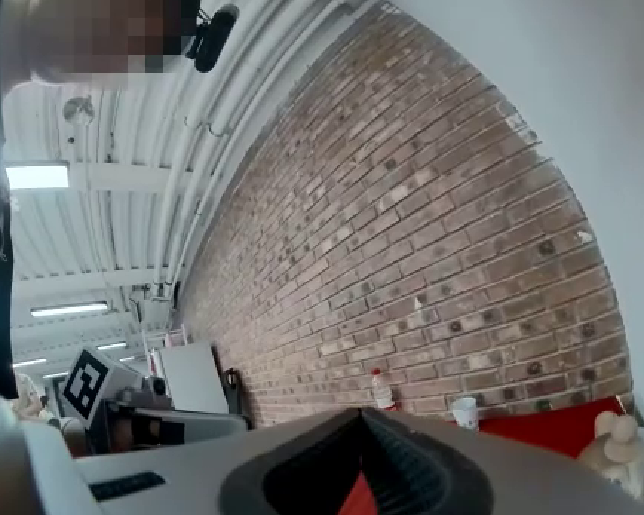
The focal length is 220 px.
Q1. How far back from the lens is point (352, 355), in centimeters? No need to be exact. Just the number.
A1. 84

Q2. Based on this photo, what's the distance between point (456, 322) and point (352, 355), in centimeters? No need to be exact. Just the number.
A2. 44

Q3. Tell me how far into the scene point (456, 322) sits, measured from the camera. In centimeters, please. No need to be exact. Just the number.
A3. 56

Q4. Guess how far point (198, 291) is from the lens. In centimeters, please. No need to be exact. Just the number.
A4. 248

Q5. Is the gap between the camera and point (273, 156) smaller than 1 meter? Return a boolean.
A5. false

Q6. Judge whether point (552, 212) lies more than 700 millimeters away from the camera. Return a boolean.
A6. false

